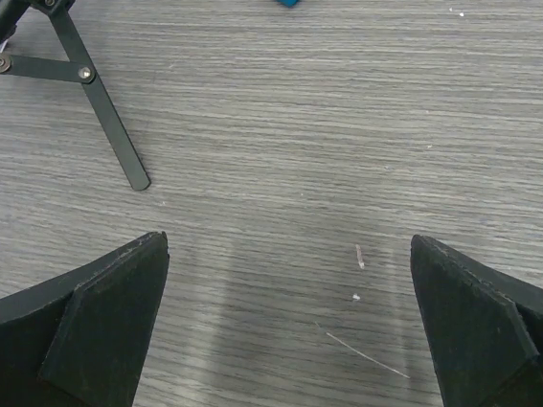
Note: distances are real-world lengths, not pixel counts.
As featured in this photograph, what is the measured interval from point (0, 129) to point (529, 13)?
305 millimetres

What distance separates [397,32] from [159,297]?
7.14 inches

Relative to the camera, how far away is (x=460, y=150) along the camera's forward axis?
7.42 inches

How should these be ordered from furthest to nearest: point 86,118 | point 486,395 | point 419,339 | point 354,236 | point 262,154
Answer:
point 86,118, point 262,154, point 354,236, point 419,339, point 486,395

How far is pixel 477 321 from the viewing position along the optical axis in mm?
95

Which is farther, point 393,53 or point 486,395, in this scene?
point 393,53

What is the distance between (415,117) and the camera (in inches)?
7.85

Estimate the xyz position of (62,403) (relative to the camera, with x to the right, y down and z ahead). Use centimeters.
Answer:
(-4.2, 4.1, 8.7)

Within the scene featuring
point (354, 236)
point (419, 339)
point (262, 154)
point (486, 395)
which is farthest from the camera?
point (262, 154)

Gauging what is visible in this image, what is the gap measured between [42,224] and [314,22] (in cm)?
18.4

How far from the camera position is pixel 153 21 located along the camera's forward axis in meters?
0.26

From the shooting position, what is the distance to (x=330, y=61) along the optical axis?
0.22 m

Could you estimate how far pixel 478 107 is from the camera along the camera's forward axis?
0.19 meters

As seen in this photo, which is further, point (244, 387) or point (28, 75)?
point (28, 75)

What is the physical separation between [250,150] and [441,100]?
0.10 m

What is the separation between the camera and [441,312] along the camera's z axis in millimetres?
118

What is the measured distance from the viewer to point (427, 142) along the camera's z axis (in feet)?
0.63

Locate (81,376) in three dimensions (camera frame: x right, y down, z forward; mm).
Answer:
(-42, 38, 94)

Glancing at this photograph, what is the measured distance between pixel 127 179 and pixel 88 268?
0.356 feet

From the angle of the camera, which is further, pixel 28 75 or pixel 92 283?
pixel 28 75

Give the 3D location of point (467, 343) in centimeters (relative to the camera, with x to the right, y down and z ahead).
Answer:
(4.9, 3.5, 10.0)

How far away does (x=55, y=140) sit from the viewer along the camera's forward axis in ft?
0.79

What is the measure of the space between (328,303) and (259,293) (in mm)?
31
